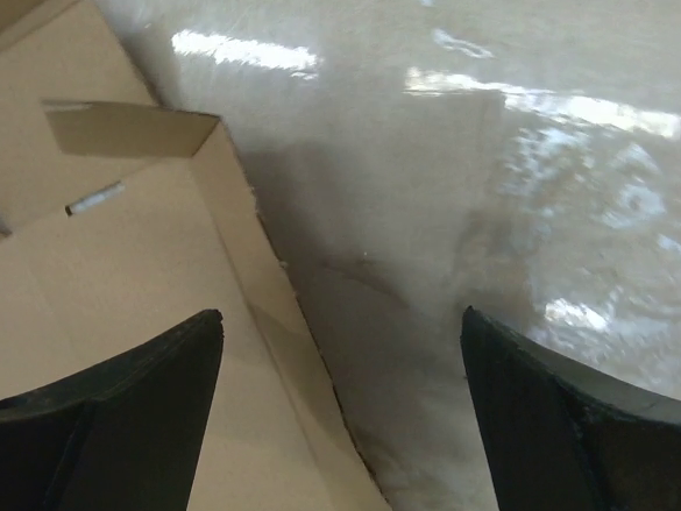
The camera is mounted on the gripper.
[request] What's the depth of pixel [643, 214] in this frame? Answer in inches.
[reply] About 5.2 inches from the camera.
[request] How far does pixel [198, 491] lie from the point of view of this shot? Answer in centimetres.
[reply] 20.0 centimetres.
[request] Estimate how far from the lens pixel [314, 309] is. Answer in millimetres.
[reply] Estimated at 165 millimetres.
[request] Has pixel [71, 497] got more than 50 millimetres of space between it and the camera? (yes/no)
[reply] Yes
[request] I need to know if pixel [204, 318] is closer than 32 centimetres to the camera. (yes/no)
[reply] Yes
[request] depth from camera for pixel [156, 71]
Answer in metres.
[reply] The camera is 0.156 metres from pixel [156, 71].
